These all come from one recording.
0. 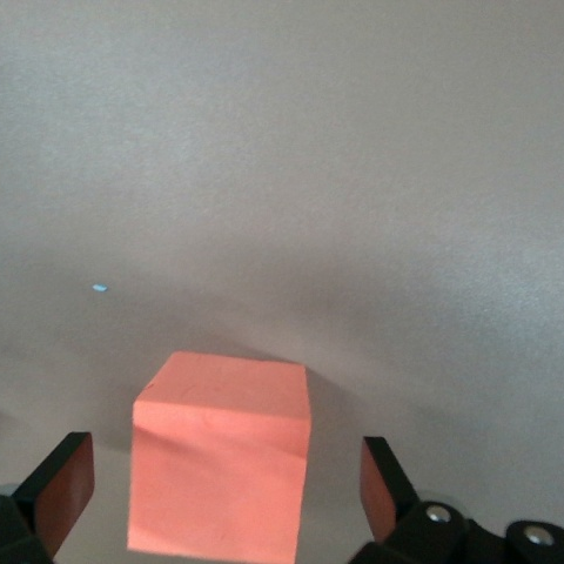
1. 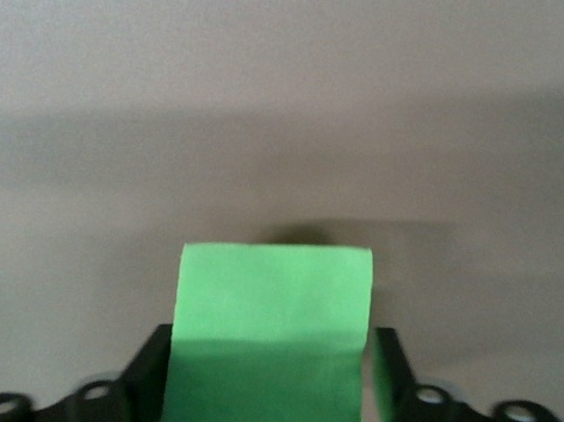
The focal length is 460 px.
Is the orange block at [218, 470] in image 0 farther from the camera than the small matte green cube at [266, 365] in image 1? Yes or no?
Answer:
Yes
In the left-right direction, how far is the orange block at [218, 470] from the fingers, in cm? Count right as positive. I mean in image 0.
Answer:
-0.3
